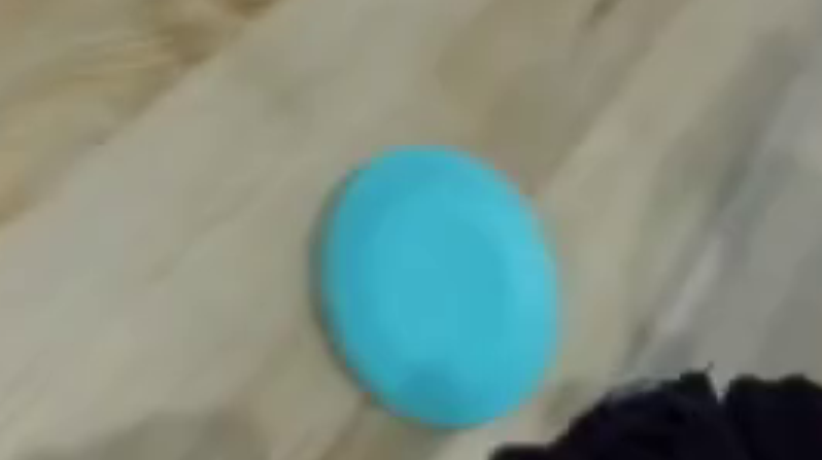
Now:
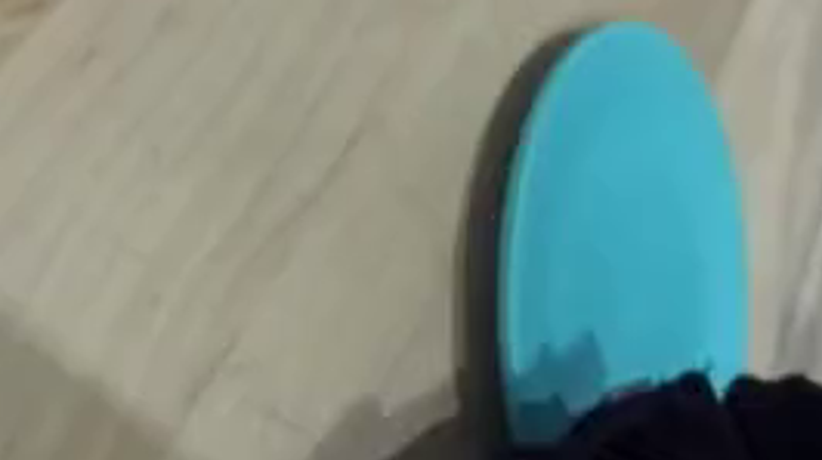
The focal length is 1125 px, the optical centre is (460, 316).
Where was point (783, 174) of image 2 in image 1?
[630, 241]
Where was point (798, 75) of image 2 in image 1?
[644, 184]
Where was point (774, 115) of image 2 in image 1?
[616, 206]
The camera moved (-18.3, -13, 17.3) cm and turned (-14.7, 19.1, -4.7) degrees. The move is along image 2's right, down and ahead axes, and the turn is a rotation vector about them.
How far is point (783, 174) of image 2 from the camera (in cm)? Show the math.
Same point in image 1: (630, 241)
Lens distortion: small
Without the rotation = (630, 241) rotated by (14.7, -19.1, 4.7) degrees = (267, -65)
Shift in x = 267 − 783 = -516 px
Pixels from centre = 267 − 460 = -193 px
Depth = (focal length × move right − pixels from centre × move ahead) / shift = (1125 × (-18.3) − (-193) × 17.3) / (-516) = (-20587.5 − (-3338.9)) / (-516) = -17248.6 / (-516) = 33.4 cm
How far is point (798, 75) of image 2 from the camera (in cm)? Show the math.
Same point in image 1: (644, 184)
Lens distortion: small
Without the rotation = (644, 184) rotated by (14.7, -19.1, 4.7) degrees = (287, -126)
Shift in x = 287 − 798 = -511 px
Pixels from centre = 287 − 460 = -173 px
Depth = (focal length × move right − pixels from centre × move ahead) / shift = (1125 × (-18.3) − (-173) × 17.3) / (-511) = (-20587.5 − (-2992.9)) / (-511) = -17594.6 / (-511) = 34.4 cm
